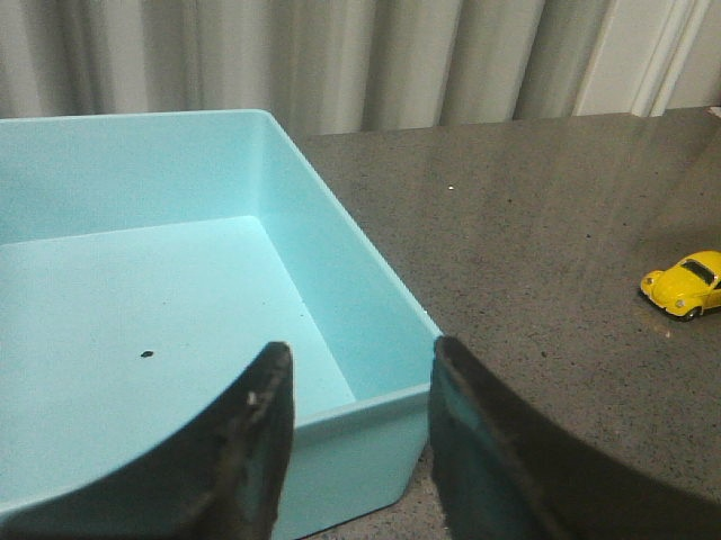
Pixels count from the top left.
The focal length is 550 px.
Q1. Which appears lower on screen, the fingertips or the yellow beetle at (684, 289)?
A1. the fingertips

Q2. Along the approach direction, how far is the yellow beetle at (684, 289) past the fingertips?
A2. approximately 32.6 cm

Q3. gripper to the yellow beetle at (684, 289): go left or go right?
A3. right

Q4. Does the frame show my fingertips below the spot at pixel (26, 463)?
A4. no

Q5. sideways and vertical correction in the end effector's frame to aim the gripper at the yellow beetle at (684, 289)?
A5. right: 27.5 cm and down: 12.6 cm

